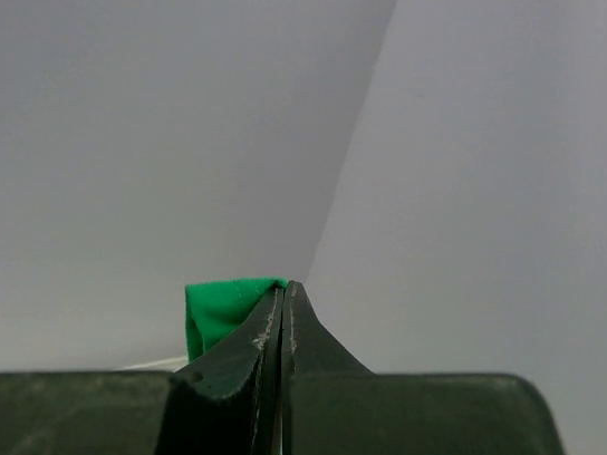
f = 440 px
* **point (553, 67) z-depth:** 43.7 centimeters.
* **point (282, 46) vs point (555, 270) farther:** Point (282, 46).
* **point (502, 117) depth from viewpoint:** 49.6 centimeters.
* **point (300, 38) depth estimate:** 59.6 centimeters.
* **closer: point (394, 361) or point (68, 206):** Point (68, 206).
* **3D distance between point (502, 117) and point (553, 67):** 7.3 centimeters.
* **point (300, 38) distance from point (394, 361):** 51.1 centimeters.
* **point (555, 270) to point (68, 206) dist:** 61.1 centimeters.
